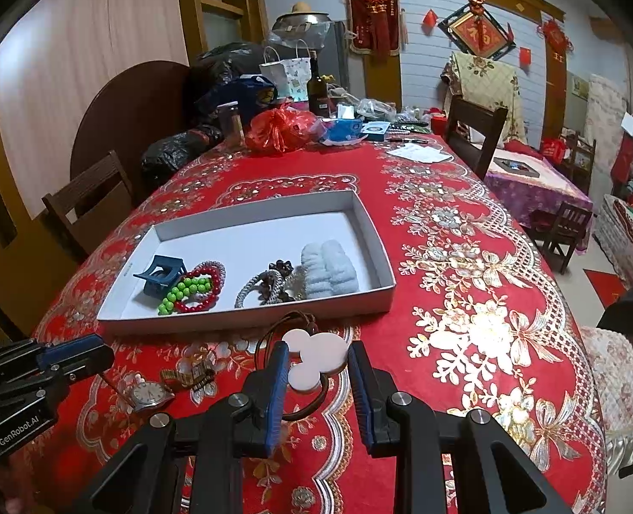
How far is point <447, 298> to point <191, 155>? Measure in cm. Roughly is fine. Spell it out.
One hundred five centimetres
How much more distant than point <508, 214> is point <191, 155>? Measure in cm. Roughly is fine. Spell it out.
Fifty-six centimetres
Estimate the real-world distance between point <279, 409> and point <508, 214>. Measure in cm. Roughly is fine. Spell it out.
Forty-eight centimetres
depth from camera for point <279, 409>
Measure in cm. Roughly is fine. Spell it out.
Eight centimetres
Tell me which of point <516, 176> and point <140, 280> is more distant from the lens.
Point <516, 176>
